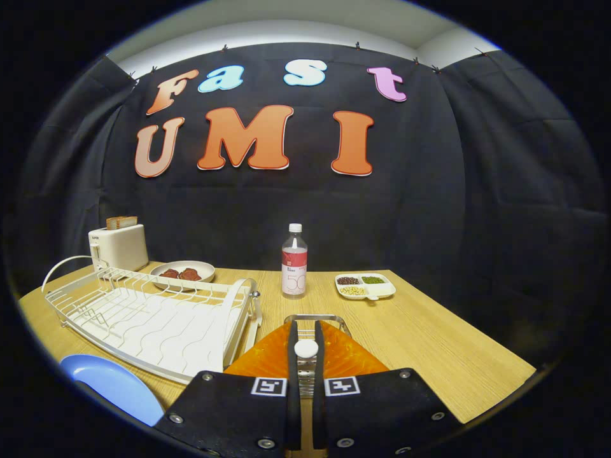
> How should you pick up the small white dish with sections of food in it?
Grip its edge gently and keep it level.
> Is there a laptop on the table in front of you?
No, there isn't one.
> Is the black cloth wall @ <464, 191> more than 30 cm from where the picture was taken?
Yep.
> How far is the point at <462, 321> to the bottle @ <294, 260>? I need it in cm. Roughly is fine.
38 cm.
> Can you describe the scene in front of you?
A light wooden table holds a white dish rack, a toaster with bread, a plate of dark reddish-brown food, a clear bottle with a pink label, a small divided dish and a blue plate. Behind it hangs a black cloth with colorful letters on it, and my orange and black gripper reaches in from the bottom.
